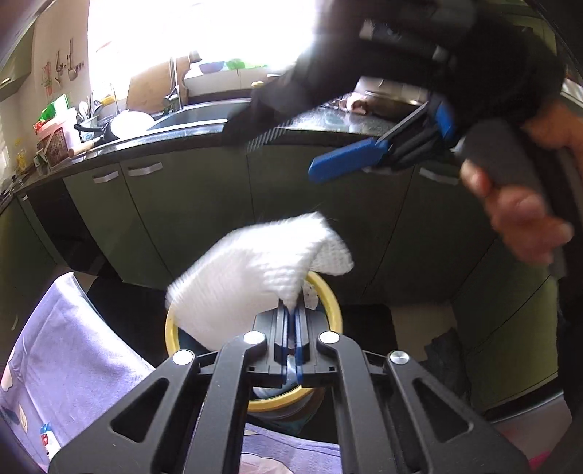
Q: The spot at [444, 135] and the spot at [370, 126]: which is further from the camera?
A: spot at [370, 126]
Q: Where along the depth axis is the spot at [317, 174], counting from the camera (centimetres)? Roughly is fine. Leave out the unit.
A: 16
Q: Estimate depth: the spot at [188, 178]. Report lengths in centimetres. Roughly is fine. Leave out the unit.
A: 53
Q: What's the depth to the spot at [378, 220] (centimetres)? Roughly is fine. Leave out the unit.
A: 60
